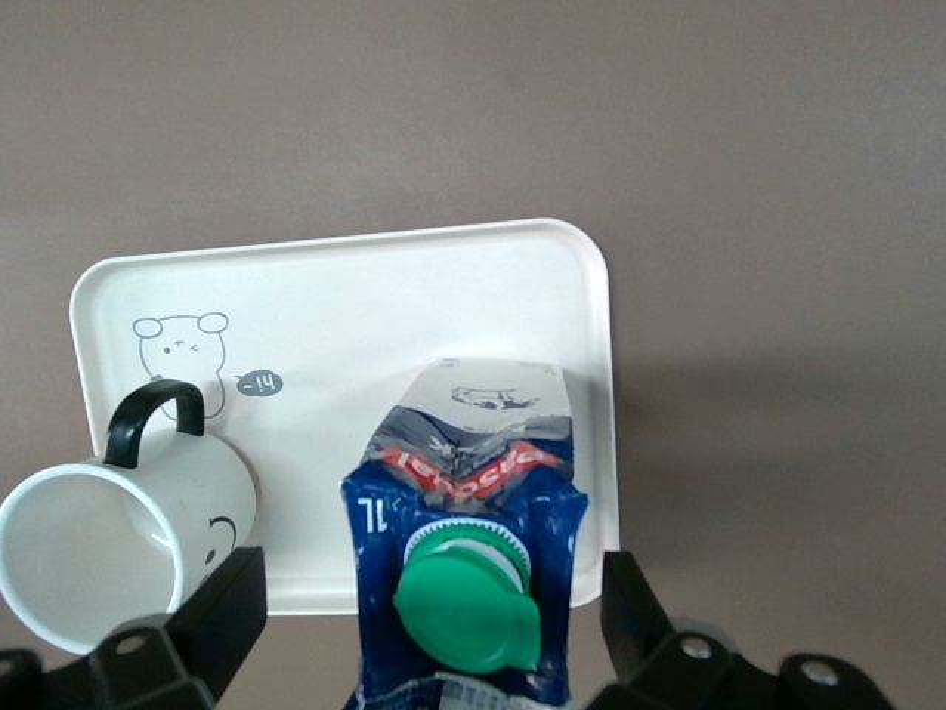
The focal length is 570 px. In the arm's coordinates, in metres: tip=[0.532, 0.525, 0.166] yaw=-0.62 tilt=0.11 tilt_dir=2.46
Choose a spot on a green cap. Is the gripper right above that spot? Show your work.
Green cap: at (457, 601)
Where the gripper would land: (439, 565)
Gap right in the picture ~ 0.011 m
Gap up in the picture ~ 0.009 m, after correcting for the viewing angle (in raw pixels, the point is below the landing spot)
Picture right, in the arm's axes = (cos(yaw), sin(yaw)) = (cos(-0.62), sin(-0.62)) = (0.814, -0.581)
Picture up, in the arm's axes = (-sin(yaw), cos(yaw)) = (0.581, 0.814)
Move = gap right * picture right + gap up * picture up = 0.011 * (0.814, -0.581) + 0.009 * (0.581, 0.814) = (0.014, 0.001) m
Target = tip + move = (0.532, 0.525) + (0.014, 0.001) = (0.546, 0.526) m
Length of the move = sqrt(0.014**2 + 0.001**2) = 0.014 m
Lined up (within 0.02 m)? 0.014 < 0.02, so yes
